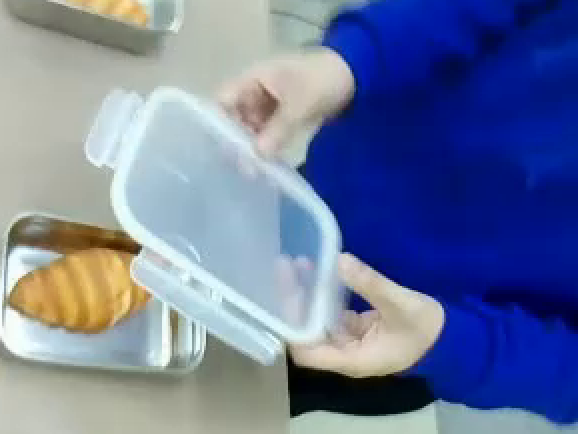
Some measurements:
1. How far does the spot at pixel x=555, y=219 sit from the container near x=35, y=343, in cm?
45.1
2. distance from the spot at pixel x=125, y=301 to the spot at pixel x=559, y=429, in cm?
218.0
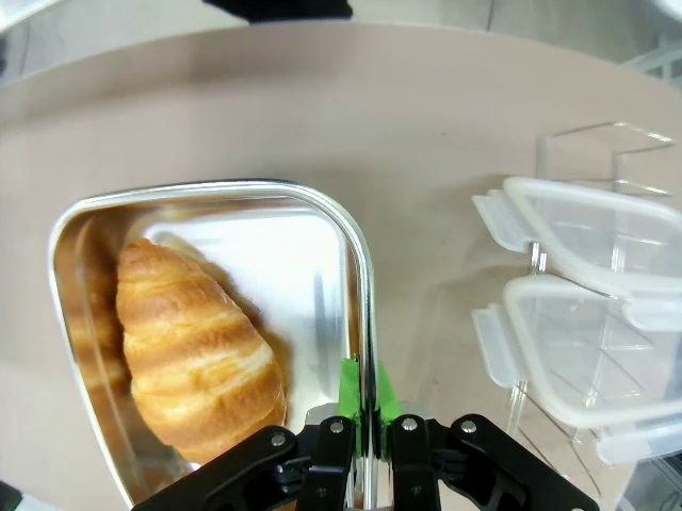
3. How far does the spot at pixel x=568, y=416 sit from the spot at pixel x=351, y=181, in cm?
22.4
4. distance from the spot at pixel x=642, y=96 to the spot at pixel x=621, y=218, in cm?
12.9
